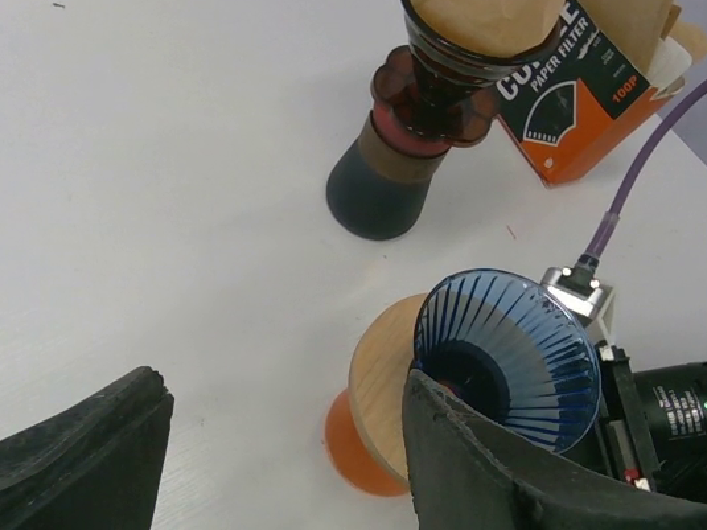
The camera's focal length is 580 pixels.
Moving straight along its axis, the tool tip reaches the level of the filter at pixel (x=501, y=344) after 4.1 inches.
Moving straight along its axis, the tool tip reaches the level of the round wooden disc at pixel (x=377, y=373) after 3.4 inches.
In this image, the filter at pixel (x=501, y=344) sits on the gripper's right.
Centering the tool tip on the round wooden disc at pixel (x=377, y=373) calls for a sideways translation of 1.7 inches right.
